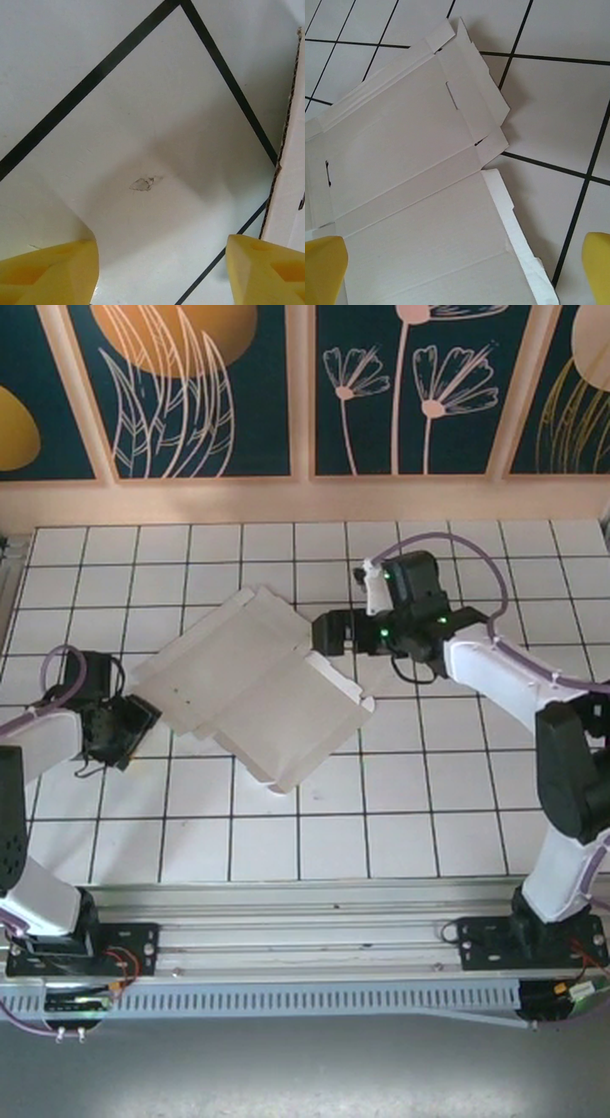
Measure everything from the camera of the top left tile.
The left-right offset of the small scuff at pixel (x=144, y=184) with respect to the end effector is 0.5 cm left.
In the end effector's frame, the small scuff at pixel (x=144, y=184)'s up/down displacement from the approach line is 2.4 cm up.
